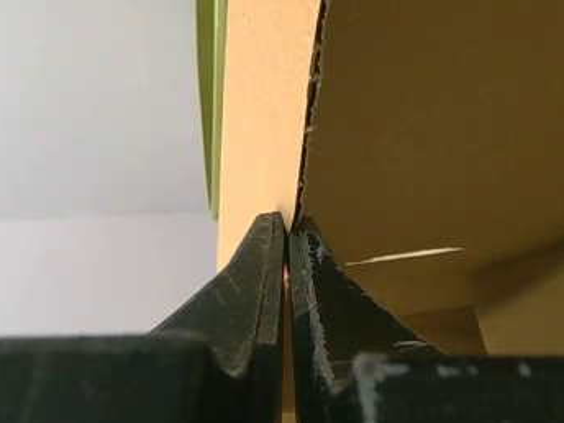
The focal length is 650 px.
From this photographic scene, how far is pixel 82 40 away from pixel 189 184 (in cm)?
32.1

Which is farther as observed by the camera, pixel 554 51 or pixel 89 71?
pixel 89 71

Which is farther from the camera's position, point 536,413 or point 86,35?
point 86,35

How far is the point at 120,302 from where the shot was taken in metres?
0.970

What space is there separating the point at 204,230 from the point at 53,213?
0.237 metres

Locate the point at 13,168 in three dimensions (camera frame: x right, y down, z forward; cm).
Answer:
(-38.0, -6.3, 91.8)

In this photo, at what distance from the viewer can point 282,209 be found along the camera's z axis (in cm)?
14.3

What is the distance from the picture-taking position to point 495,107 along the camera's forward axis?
0.193 m

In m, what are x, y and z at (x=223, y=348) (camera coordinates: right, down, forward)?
(-0.007, 0.016, 0.078)

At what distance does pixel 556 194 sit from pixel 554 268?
67mm

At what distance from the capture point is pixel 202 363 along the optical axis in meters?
0.039

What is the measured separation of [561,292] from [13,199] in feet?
2.821

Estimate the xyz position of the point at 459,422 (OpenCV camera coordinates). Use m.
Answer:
(0.009, 0.010, 0.032)

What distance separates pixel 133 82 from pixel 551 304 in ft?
2.044

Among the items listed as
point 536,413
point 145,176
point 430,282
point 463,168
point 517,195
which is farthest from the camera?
point 145,176

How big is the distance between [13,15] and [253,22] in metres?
0.644

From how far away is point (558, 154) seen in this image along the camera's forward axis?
23.2 centimetres

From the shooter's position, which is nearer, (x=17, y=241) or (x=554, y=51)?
(x=554, y=51)

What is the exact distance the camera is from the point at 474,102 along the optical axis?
188mm

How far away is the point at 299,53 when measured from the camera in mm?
119

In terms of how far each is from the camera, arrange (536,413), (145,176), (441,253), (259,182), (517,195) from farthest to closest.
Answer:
(145,176) → (441,253) → (517,195) → (259,182) → (536,413)

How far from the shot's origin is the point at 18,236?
1.015 m

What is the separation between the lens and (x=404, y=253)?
26.2 centimetres
